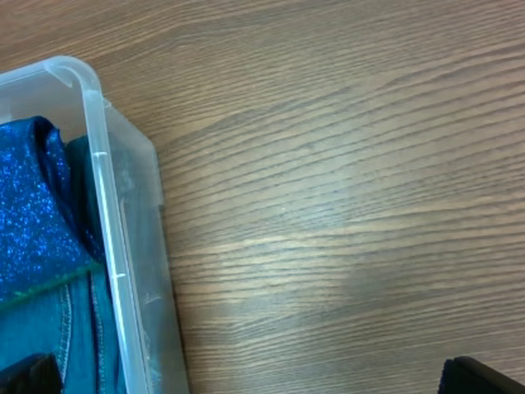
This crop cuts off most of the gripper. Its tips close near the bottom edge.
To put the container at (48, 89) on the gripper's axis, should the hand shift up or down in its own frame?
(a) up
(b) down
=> (a) up
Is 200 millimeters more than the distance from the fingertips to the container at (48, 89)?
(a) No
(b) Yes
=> (a) No
